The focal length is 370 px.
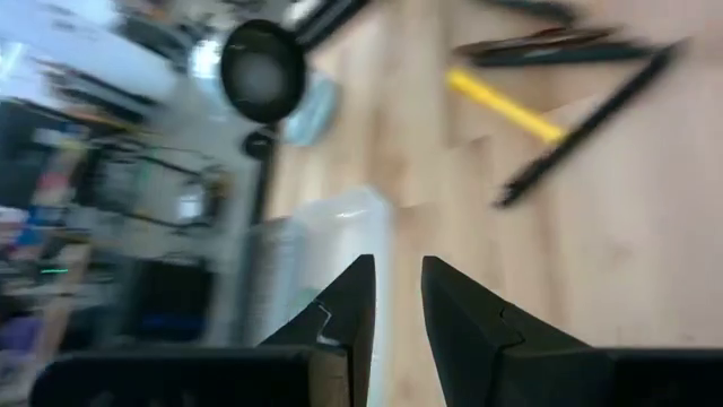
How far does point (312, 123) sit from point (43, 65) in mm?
4267

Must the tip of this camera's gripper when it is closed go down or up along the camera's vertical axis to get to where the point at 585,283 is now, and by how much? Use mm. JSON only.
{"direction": "down", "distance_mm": 28}

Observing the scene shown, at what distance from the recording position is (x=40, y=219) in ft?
7.868

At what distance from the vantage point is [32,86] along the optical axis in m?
3.302

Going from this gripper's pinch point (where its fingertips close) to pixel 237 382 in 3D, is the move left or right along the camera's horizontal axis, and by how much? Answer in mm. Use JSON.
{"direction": "left", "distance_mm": 23}

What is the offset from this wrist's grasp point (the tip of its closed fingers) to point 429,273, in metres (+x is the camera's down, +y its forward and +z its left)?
(-0.002, -0.015, -0.007)

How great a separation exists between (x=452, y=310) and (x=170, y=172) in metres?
3.585

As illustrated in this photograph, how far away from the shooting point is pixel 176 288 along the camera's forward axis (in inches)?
89.08

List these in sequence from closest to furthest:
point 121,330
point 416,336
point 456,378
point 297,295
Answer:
1. point 456,378
2. point 416,336
3. point 297,295
4. point 121,330

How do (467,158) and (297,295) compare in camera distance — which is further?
(297,295)

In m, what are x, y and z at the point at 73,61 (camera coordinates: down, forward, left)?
(-1.390, 3.467, 2.782)

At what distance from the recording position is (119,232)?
2836 millimetres

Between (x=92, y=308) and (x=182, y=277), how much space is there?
25.35 inches

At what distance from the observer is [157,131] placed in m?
3.909

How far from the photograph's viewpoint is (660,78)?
0.225m

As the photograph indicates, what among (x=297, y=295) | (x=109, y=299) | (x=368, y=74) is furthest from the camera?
(x=109, y=299)

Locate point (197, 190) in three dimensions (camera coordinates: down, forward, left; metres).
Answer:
(-0.132, 2.908, 1.335)

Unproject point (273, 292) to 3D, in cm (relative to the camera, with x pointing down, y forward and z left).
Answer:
(10.8, 46.5, 11.5)

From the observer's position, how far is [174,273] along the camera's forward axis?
2.272 meters

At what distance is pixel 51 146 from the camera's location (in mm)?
2456

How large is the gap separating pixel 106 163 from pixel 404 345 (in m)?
3.217

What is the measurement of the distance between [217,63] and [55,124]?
2.913 metres

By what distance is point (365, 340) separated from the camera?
6.9cm

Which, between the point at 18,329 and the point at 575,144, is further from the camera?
the point at 18,329

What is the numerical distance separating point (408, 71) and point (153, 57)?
431.8 cm

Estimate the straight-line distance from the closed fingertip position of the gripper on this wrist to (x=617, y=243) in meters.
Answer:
0.177
